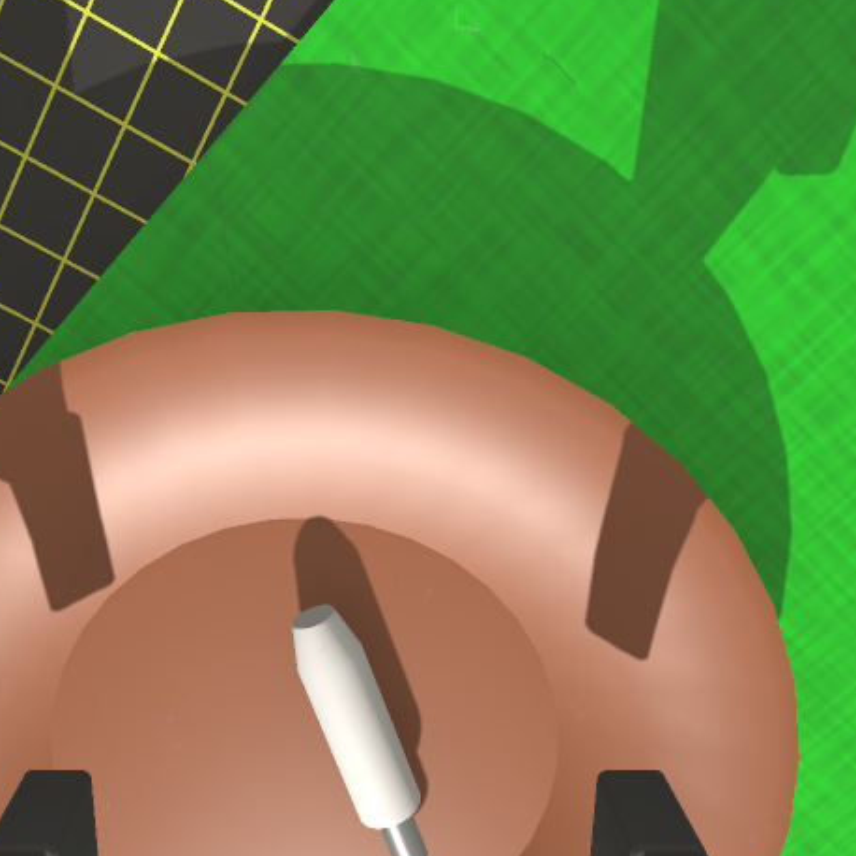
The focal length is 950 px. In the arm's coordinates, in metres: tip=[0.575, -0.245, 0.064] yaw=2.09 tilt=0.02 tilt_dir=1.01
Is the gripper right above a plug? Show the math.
Plug: at (359, 731)
Spot straight below the gripper: (343, 769)
Gap right in the picture ~ 0.003 m
Gap up in the picture ~ 0.007 m
Picture right, in the arm's axes = (cos(yaw), sin(yaw)) = (cos(2.09), sin(2.09)) = (-0.496, 0.868)
Picture up, in the arm's axes = (-sin(yaw), cos(yaw)) = (-0.868, -0.496)
Move = gap right * picture right + gap up * picture up = 0.003 * (-0.496, 0.868) + 0.007 * (-0.868, -0.496) = (-0.008, -0.001) m
New position = tip + move = (0.575, -0.245) + (-0.008, -0.001) = (0.567, -0.246) m
Distance to move = sqrt((-0.008)**2 + (-0.001)**2) = 0.008 m
Lined up (within 0.02 m)? 0.008 < 0.02, so yes
